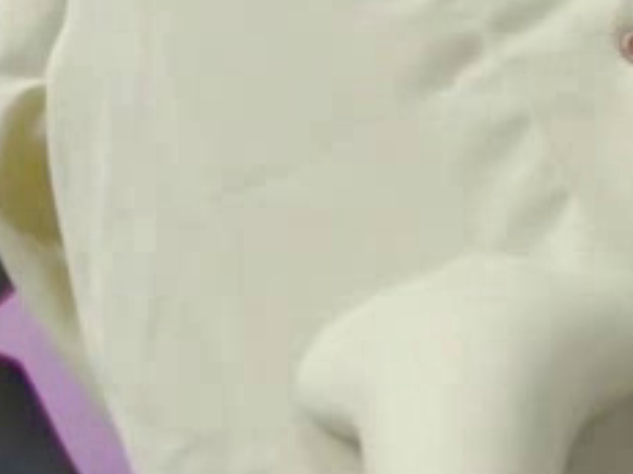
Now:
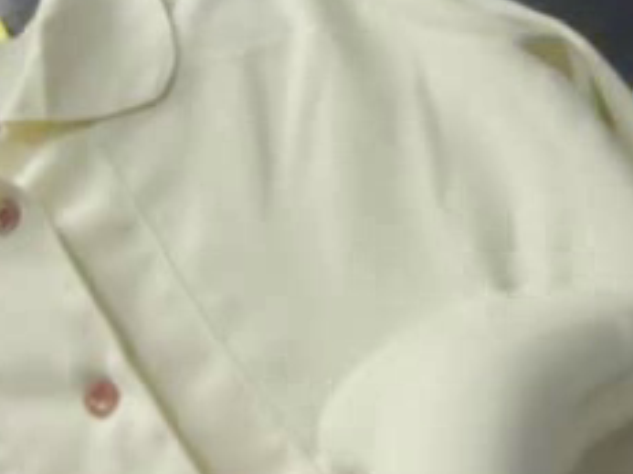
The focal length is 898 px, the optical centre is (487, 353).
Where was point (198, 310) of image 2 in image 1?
out of view
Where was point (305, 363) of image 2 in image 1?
out of view
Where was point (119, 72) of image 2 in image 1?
out of view
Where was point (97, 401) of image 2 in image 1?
out of view
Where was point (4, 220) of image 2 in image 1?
out of view
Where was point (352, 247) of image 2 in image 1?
out of view
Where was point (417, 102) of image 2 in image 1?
out of view
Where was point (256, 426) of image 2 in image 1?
out of view
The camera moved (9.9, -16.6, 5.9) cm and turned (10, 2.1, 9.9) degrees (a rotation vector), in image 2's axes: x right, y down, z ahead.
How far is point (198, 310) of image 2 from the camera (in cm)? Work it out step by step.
In image 1: out of view, so can't triangulate
Estimated depth ≈ 30.1 cm
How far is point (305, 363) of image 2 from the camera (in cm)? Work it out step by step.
In image 1: out of view, so can't triangulate
Estimated depth ≈ 29.0 cm
